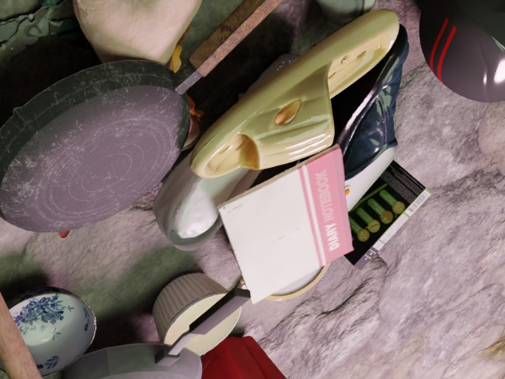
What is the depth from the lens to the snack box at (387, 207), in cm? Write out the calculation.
Edge pixels: (414, 177), (345, 257)
Physical size across the view: about 15.1 cm
Size in pixels = sqrt((414 - 345)^2 + (257 - 177)^2) = 106 px
Focal length: about 730 px
Depth = focal length * physical size / size in pixels = 730 * 15.1 / 106 = 104.0 cm
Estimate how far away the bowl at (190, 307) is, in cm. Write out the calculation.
Edge pixels: (152, 313), (240, 313)
Physical size across the view: about 11.5 cm
Size in pixels = 240 - 152 = 88 px
Depth = focal length * physical size / size in pixels = 730 * 11.5 / 88 = 95.4 cm
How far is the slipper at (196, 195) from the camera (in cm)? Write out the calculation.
Edge pixels: (295, 54), (167, 239)
Physical size across the view: about 24.7 cm
Size in pixels = sqrt((295 - 167)^2 + (239 - 54)^2) = 225 px
Depth = focal length * physical size / size in pixels = 730 * 24.7 / 225 = 80.1 cm
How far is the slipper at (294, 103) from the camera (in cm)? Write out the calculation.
Edge pixels: (193, 172), (399, 23)
Physical size across the view: about 25.0 cm
Size in pixels = sqrt((399 - 193)^2 + (172 - 23)^2) = 254 px
Depth = focal length * physical size / size in pixels = 730 * 25.0 / 254 = 71.9 cm
